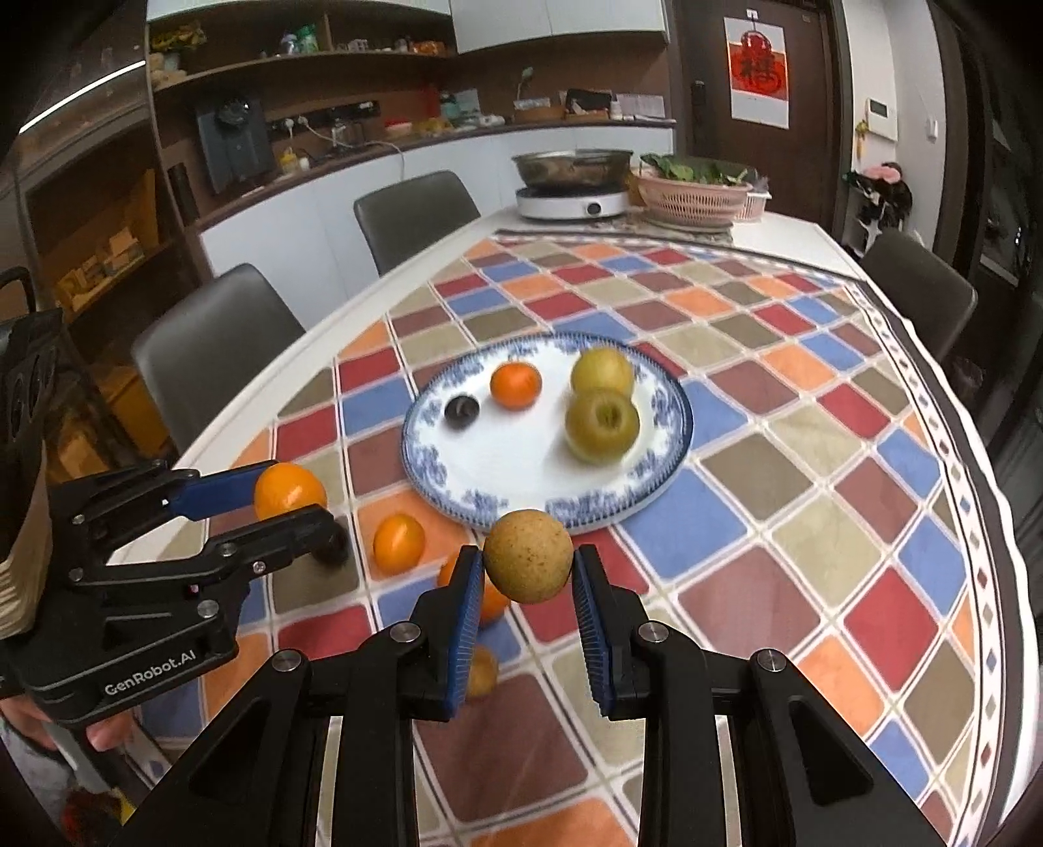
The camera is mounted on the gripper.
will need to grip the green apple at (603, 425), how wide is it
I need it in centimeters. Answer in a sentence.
A grasp on the green apple at (603, 425) requires a jaw opening of about 4.6 centimeters.
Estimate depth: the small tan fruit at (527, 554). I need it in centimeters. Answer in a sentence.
The small tan fruit at (527, 554) is at a depth of 11.5 centimeters.
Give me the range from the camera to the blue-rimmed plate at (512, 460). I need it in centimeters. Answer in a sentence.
The range from the camera to the blue-rimmed plate at (512, 460) is 27.8 centimeters.
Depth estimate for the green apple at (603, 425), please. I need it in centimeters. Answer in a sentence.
Measured from the camera, the green apple at (603, 425) is 24.0 centimeters away.
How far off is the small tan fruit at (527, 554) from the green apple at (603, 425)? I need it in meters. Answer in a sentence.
The green apple at (603, 425) and the small tan fruit at (527, 554) sit about 0.141 meters from each other.
